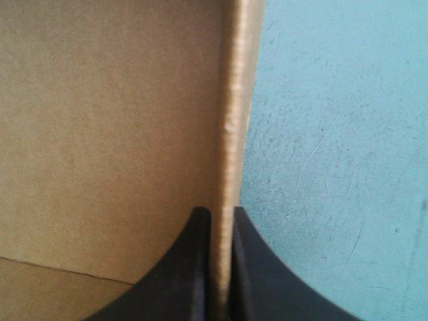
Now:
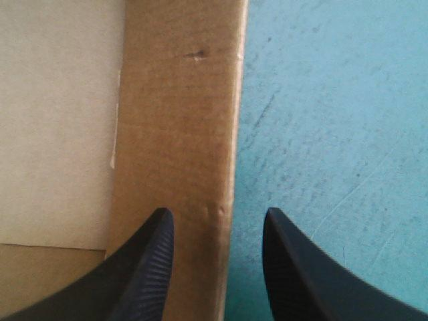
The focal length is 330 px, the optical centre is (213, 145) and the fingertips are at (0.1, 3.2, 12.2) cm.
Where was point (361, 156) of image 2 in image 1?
[321, 116]
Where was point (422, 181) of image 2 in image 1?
[369, 127]
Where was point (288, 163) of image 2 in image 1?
[272, 129]
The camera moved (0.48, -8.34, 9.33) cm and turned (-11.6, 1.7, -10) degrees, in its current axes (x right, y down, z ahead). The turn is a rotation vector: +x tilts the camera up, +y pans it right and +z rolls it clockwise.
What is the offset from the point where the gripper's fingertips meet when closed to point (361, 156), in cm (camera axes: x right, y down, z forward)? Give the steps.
Same point in image 1: (321, 116)
Lens distortion: small
Corrected for the turn = (321, 116) rotated by (11.6, -1.7, 10) degrees = (323, 67)
Disparity in y = 67 - 156 = -89 px
Pixels from centre = 67 - 145 = -78 px
Depth = (focal length * move down - pixels from centre * move ahead) / disparity = (330 * (-8.34) - (-78) * 9.33) / (-89) = (-2752.2 - (-727.74)) / (-89) = -2024.46 / (-89) = 22.7 cm
Right of the camera = (x - centre x) * depth / focal length = (361 - 213) * 22.7 / 330 = 10.2 cm
Down from the camera = (y - centre y) * depth / focal length = (156 - 145) * 22.7 / 330 = 0.8 cm
Offset = (right, down, depth) - fingertips = (10.2, 0.8, 22.7) - (0.1, 3.2, 12.2) = (10.1, -2.4, 10.5) cm
Between the fingers? no
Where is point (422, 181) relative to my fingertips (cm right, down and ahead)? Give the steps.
Same point in image 1: (369, 127)
Lens distortion: small
Corrected for the turn = (369, 127) rotated by (11.6, -1.7, 10) degrees = (367, 87)
Disparity in y = 87 - 181 = -94 px
Pixels from centre = 87 - 145 = -58 px
Depth = (focal length * move down - pixels from centre * move ahead) / disparity = (330 * (-8.34) - (-58) * 9.33) / (-94) = (-2752.2 - (-541.14)) / (-94) = -2211.06 / (-94) = 23.5 cm
Right of the camera: about 14.7 cm
Down from the camera: about 2.6 cm
Offset = (right, down, depth) - fingertips = (14.7, 2.6, 23.5) - (0.1, 3.2, 12.2) = (14.6, -0.6, 11.3) cm
Between the fingers? no
